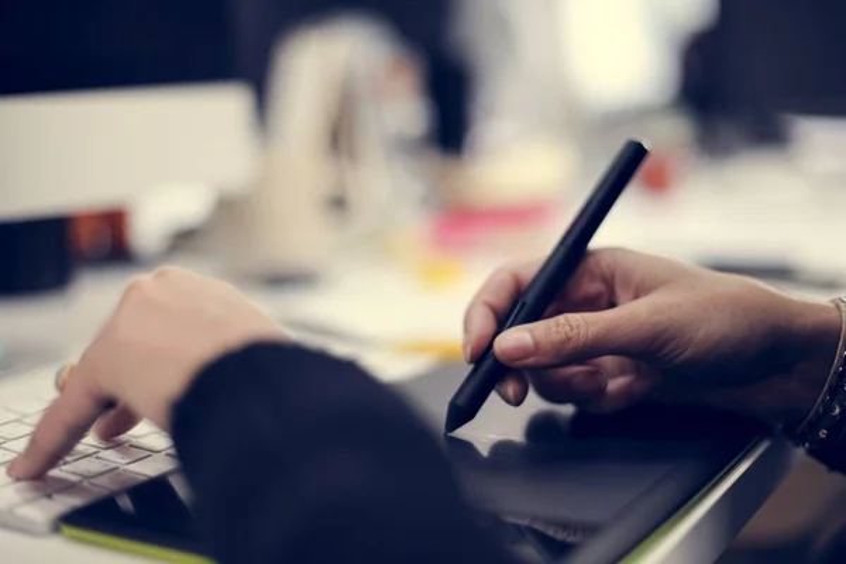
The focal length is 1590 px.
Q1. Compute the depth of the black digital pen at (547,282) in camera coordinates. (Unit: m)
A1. About 0.629 metres from the camera.

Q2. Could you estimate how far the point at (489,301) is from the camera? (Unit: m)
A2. I'd say 0.660 metres.

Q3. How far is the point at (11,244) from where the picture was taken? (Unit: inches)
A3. The depth is 34.4 inches.

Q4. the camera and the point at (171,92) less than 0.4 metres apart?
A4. Nope

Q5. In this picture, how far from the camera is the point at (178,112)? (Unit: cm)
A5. Estimated at 85.9 centimetres.

